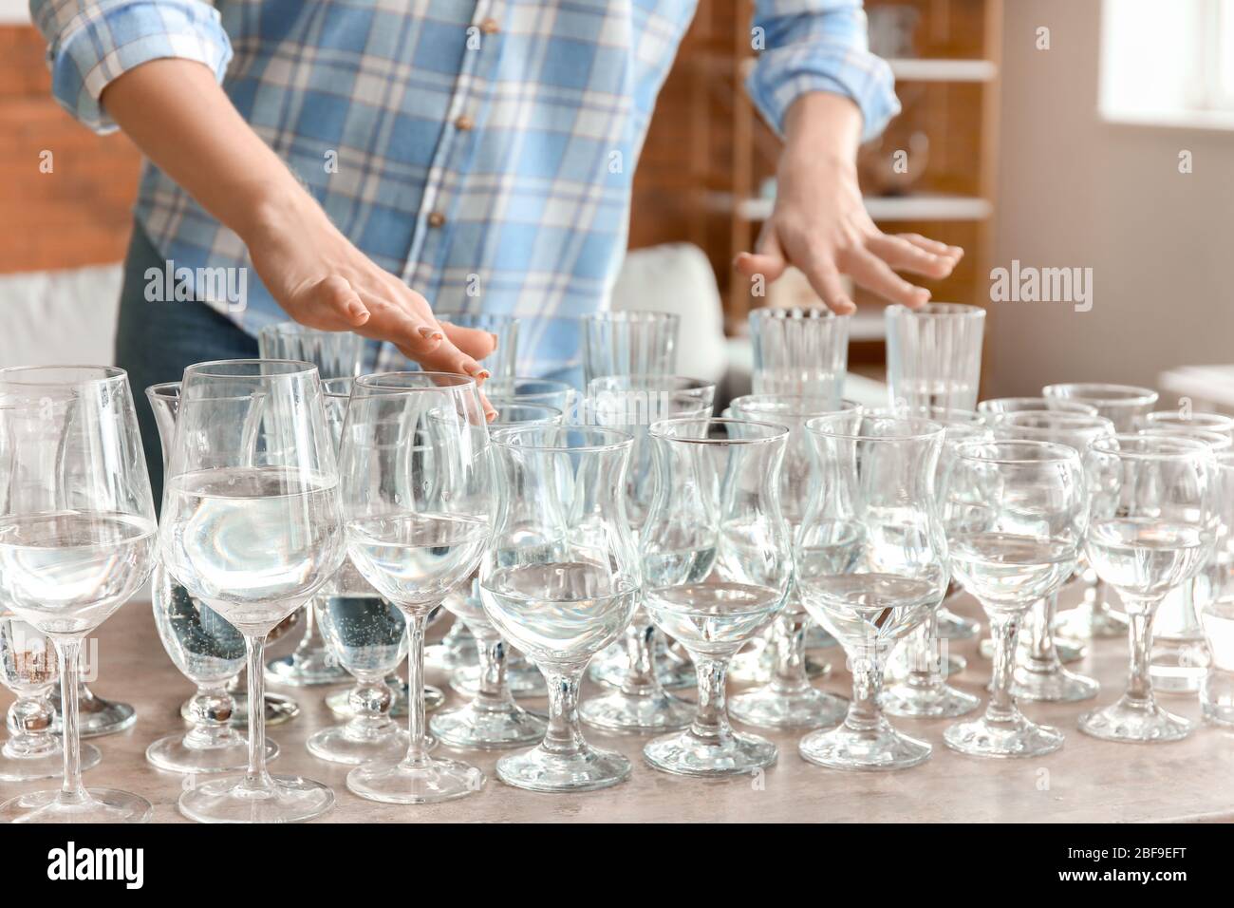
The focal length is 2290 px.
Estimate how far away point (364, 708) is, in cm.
119.8
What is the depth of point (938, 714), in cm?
124.7
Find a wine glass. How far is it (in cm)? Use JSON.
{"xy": [252, 541], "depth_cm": 106.1}
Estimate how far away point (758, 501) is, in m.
1.130
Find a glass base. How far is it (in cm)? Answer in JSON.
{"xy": [257, 801], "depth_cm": 109.7}
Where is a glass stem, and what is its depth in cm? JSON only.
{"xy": [70, 720], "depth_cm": 108.7}
